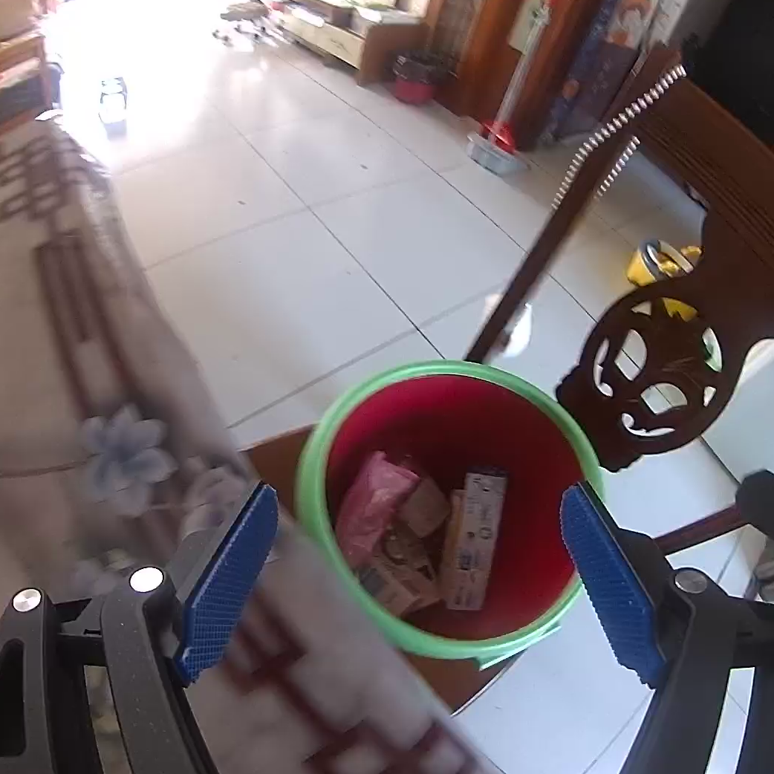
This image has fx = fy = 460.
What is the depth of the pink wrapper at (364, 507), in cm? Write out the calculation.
Real span ≈ 5.3 cm
Edges: (345, 494), (390, 525)
Apparent span = √((390 - 345)² + (525 - 494)²) = 55 px
Depth = focal length × real span / apparent span = 460 × 5.3 / 55 = 44.3 cm
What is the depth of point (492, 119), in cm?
203.0
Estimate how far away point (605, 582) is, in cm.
8.5
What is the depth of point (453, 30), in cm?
185.2
